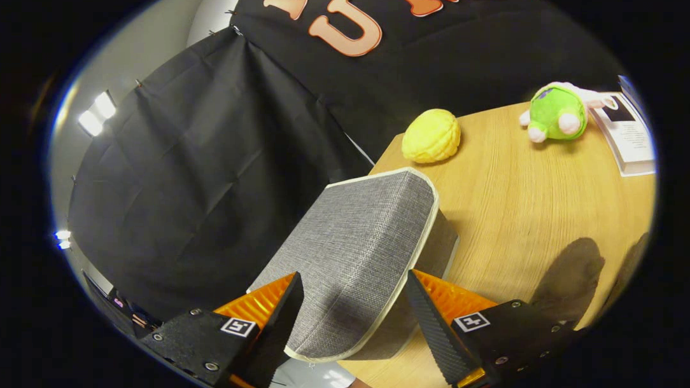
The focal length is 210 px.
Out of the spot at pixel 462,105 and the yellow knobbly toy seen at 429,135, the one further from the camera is the spot at pixel 462,105.
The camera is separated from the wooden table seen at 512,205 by twenty-five centimetres.
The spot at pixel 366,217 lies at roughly twenty-two centimetres from the camera.
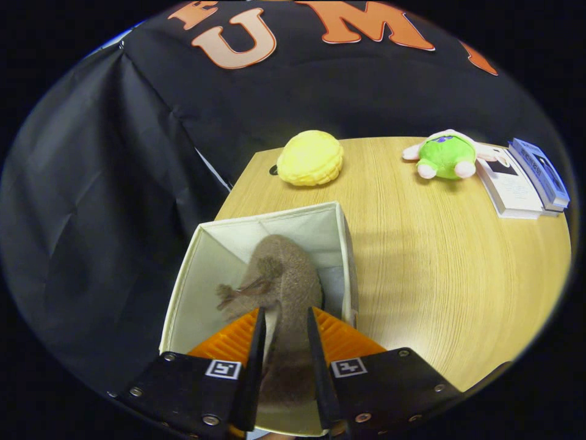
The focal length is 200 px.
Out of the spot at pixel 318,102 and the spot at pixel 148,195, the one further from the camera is the spot at pixel 148,195.
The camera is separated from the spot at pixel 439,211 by thirty-two centimetres.
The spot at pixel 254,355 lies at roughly eight centimetres from the camera.
